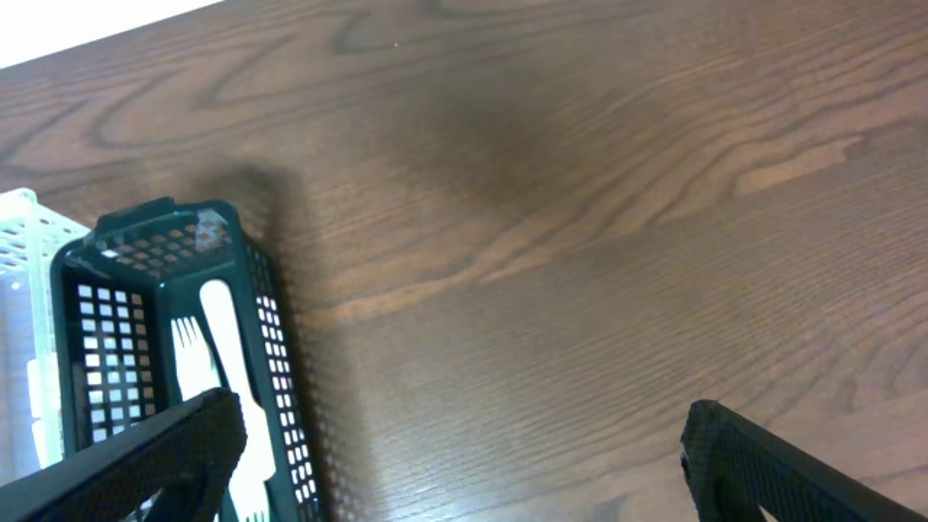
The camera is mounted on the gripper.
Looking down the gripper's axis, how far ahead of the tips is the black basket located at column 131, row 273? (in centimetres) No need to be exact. 24cm in the pointing direction.
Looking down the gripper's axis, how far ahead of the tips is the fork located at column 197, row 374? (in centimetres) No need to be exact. 22cm in the pointing direction.
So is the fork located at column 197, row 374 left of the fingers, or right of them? Pretty sure it's left.
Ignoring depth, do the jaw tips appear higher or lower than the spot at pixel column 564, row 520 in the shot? The jaw tips are higher in the shot.
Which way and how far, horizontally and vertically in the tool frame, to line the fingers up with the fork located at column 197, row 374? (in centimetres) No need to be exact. Shift 20cm left and 16cm down.
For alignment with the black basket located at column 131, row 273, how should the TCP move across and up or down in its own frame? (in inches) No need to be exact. The gripper should go 10in left and 3in down.
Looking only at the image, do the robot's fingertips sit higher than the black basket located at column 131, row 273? No.
